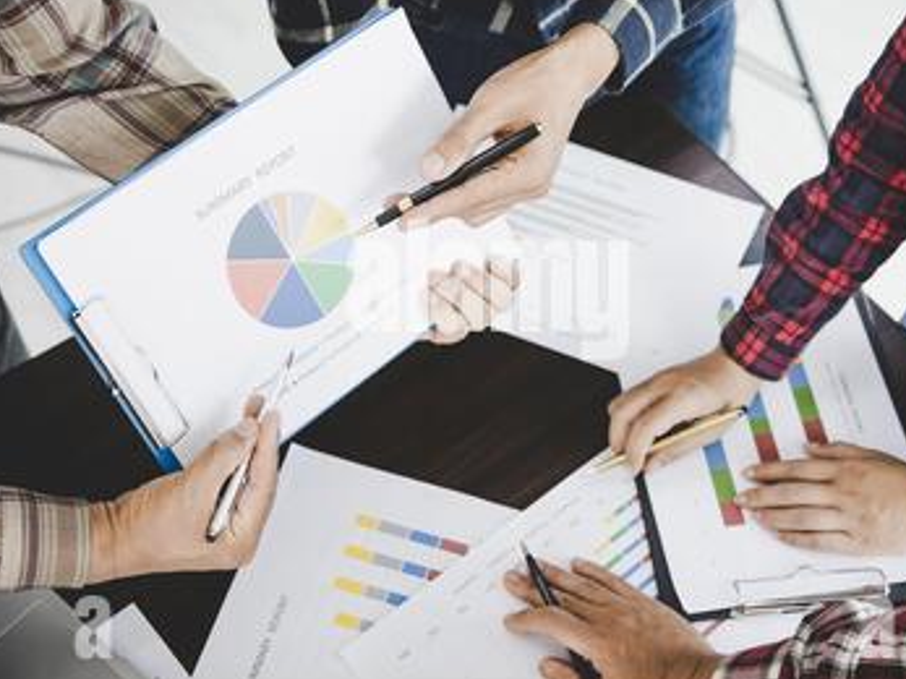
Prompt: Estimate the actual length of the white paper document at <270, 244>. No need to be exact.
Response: It's about 28 cm long.

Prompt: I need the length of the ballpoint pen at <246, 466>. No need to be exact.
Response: About 13 cm.

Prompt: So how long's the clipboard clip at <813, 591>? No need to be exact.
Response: close to 10 cm

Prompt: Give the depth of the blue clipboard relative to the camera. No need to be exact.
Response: I'd say 91 cm.

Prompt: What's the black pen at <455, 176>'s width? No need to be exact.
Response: About 1 cm across.

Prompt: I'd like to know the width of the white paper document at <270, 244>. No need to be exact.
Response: My estimate is 19 cm.

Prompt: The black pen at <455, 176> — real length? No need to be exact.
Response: Somewhere around 15 cm.

